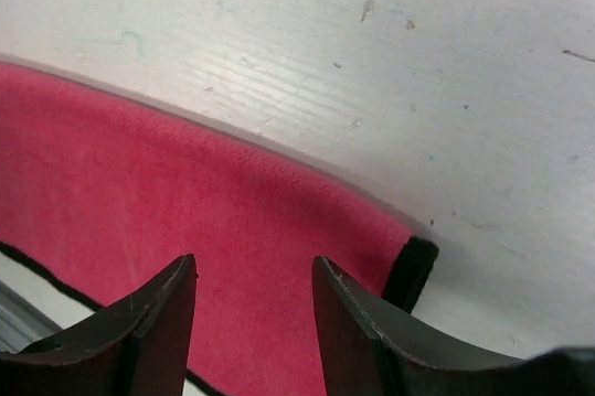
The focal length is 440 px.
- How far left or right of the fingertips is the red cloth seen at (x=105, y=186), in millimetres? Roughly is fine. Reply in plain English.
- 79 mm left, roughly.
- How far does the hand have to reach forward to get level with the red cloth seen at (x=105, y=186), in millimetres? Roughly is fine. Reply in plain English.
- 76 mm along the approach axis.
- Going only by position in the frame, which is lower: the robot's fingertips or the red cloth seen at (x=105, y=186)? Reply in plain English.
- In the frame, the robot's fingertips appear lower than the red cloth seen at (x=105, y=186).
